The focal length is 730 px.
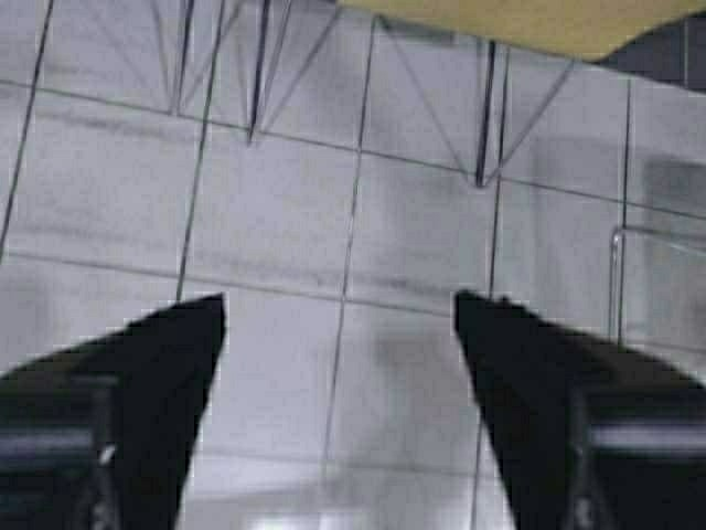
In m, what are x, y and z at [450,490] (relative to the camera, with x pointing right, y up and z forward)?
(0.173, -0.372, 1.342)

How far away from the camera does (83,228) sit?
48.20 inches

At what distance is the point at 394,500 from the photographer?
4.300ft

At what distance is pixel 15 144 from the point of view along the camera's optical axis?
1206 millimetres

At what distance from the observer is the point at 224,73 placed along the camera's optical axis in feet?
4.28

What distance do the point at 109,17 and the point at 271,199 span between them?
41.6 centimetres

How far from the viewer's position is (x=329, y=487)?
128.3cm

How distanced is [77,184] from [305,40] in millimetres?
486

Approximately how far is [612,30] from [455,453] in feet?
2.56

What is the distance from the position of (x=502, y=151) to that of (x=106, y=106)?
0.73 m

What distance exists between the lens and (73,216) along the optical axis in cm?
122.2

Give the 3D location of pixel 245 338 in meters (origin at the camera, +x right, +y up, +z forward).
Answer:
(-0.191, -0.088, 1.274)

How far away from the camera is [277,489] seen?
1260mm

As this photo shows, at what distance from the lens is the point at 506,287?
140.0 cm

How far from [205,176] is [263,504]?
1.890ft

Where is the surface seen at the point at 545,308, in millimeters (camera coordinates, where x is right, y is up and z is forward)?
(366, -40, 1418)

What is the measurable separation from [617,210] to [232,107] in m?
0.78

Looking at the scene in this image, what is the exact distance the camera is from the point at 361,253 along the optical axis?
134.1 centimetres
